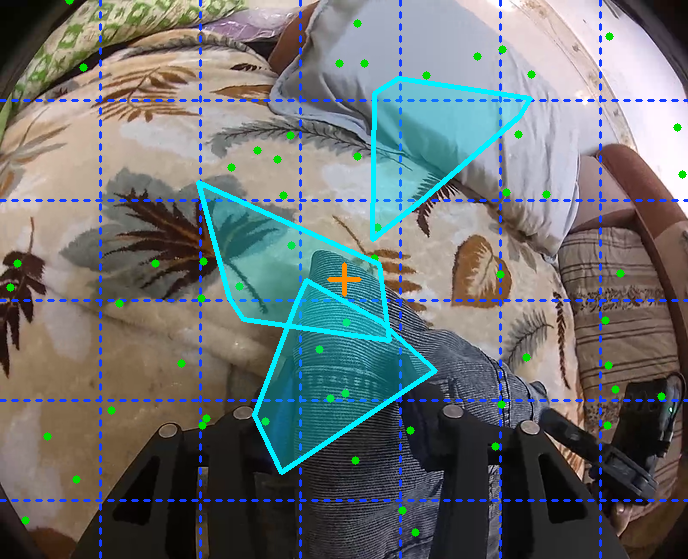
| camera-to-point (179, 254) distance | 146 millimetres |
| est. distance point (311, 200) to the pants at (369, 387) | 171 millimetres |
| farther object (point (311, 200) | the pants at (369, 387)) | point (311, 200) |
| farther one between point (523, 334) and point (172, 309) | point (523, 334) |
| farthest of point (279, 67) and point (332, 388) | point (279, 67) |
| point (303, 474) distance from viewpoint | 88 millimetres |
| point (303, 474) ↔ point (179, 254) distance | 141 millimetres |
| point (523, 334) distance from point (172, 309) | 380 millimetres |
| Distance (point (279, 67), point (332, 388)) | 450 millimetres |
